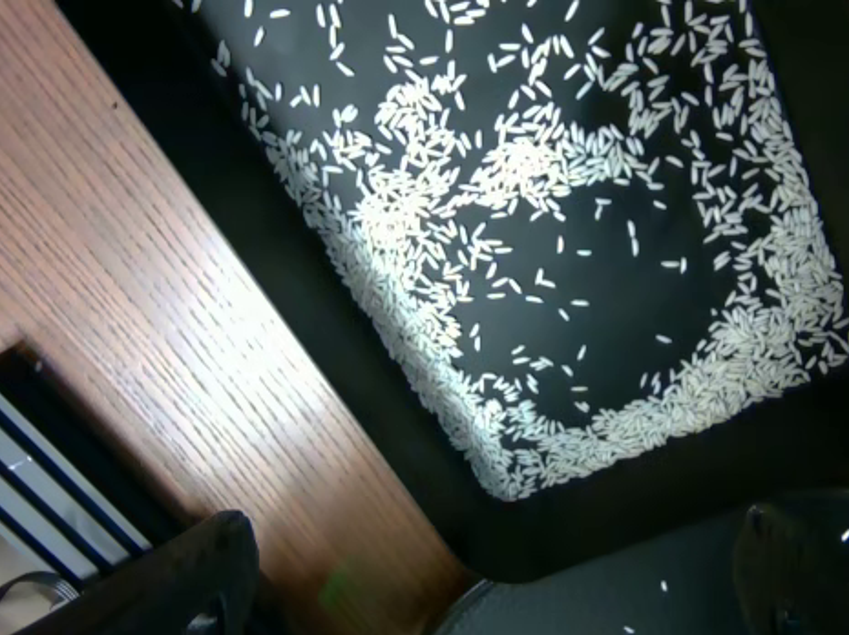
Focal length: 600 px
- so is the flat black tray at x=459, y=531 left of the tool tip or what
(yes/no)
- Yes
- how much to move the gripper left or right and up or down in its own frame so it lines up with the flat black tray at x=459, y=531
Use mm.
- Move 16 mm to the left and 108 mm down.
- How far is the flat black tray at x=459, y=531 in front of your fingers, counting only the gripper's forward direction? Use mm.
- 110 mm more.
